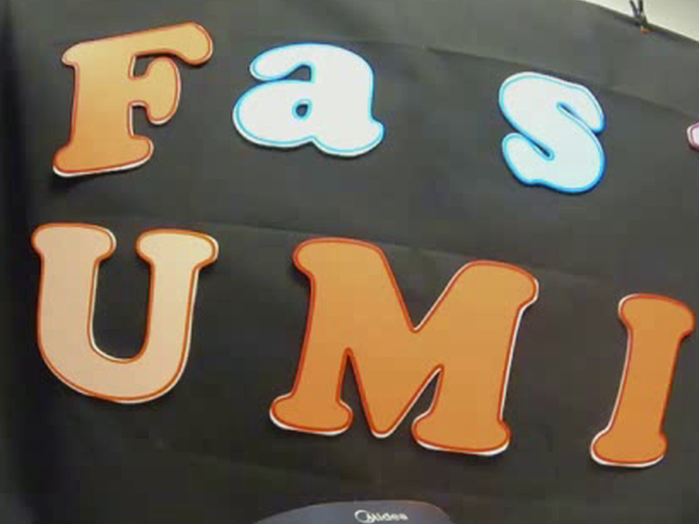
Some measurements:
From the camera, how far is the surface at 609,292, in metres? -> 0.815 m
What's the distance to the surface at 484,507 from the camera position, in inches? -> 29.6 in
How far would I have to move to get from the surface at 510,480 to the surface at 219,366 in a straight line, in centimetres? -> 49.5 cm
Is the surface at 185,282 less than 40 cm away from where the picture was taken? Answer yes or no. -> no
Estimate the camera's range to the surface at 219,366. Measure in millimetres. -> 771 mm
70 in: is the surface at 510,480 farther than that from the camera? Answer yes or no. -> no
